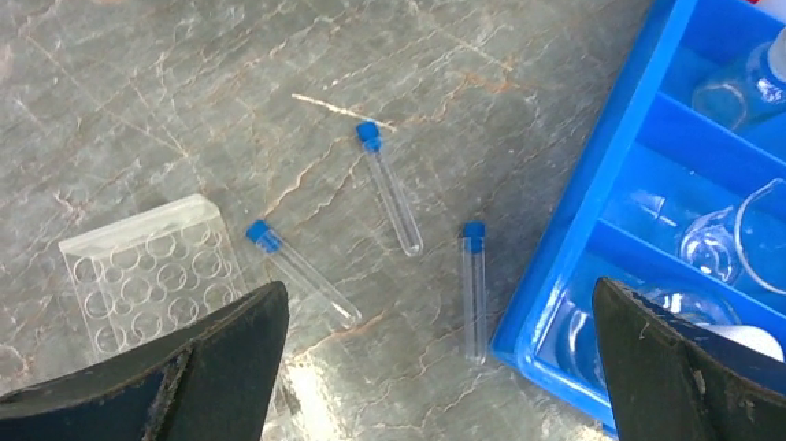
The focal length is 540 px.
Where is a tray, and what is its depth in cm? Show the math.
Location: (151, 273)
Endpoints: (80, 301), (230, 247)
Apparent span = √((230 - 80)² + (301 - 247)²) = 159 px
True span ≈ 8.8 cm
Distance from the camera = focal length · true span / apparent span = 540 · 8.8 / 159 = 29.9 cm
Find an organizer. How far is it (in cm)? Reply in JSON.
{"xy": [655, 156], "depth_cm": 35.1}
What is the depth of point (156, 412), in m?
0.082
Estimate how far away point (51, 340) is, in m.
0.299
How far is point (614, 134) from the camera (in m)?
0.267
